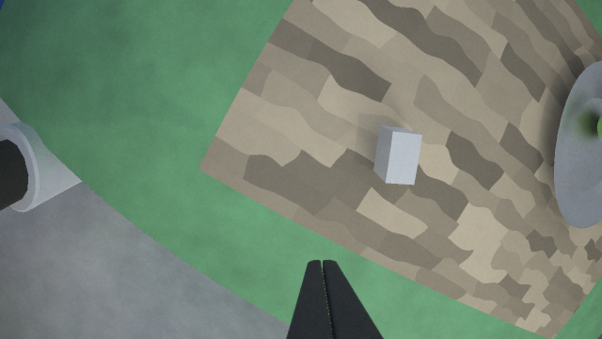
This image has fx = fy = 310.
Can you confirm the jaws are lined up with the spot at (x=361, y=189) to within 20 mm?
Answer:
nope
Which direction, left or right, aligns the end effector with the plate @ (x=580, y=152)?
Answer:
right
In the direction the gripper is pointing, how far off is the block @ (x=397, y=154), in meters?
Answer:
about 0.099 m
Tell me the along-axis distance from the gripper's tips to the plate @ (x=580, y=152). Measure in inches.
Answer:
about 5.0 in
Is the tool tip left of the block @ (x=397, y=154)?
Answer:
yep
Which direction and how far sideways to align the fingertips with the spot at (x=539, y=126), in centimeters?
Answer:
right 22.3 cm
